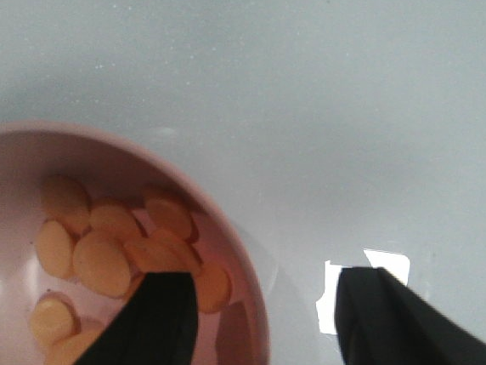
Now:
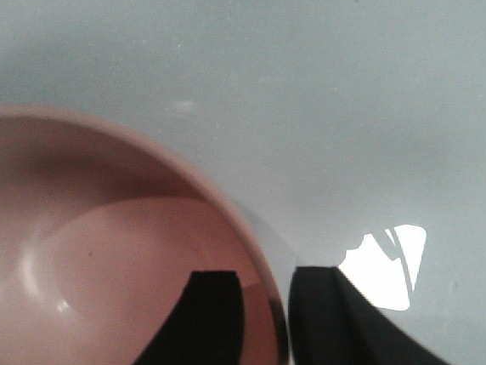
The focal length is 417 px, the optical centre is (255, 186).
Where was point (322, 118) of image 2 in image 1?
[303, 101]
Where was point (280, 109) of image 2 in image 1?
[265, 94]
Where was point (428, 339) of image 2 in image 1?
hidden
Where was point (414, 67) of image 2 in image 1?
[380, 54]
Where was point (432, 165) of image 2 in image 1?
[402, 139]
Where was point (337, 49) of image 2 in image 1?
[313, 40]
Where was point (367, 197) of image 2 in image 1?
[346, 171]
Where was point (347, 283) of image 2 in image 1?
on the gripper
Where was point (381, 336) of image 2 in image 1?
on the gripper
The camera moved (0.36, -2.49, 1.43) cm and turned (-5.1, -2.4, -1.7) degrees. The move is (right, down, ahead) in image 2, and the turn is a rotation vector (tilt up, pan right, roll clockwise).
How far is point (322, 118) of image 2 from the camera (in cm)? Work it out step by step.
Match in image 1: (303, 101)
Lens distortion: small
Without the rotation = (303, 101) rotated by (5.1, 2.4, 1.7) degrees = (325, 63)
Shift in y = 63 - 118 = -55 px
Pixels from centre = 63 - 186 = -123 px
Depth = (focal length × move down - pixels from centre × move ahead) / shift = (417 × (-2.49) - (-123) × 1.43) / (-55) = (-1038.33 - (-175.89)) / (-55) = -862.44 / (-55) = 15.7 cm
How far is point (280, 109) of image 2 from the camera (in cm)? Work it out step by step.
Match in image 1: (265, 94)
Lens distortion: small
Without the rotation = (265, 94) rotated by (5.1, 2.4, 1.7) degrees = (286, 55)
Shift in y = 55 - 109 = -54 px
Pixels from centre = 55 - 186 = -131 px
Depth = (focal length × move down - pixels from centre × move ahead) / shift = (417 × (-2.49) - (-131) × 1.43) / (-54) = (-1038.33 - (-187.33)) / (-54) = -851 / (-54) = 15.8 cm
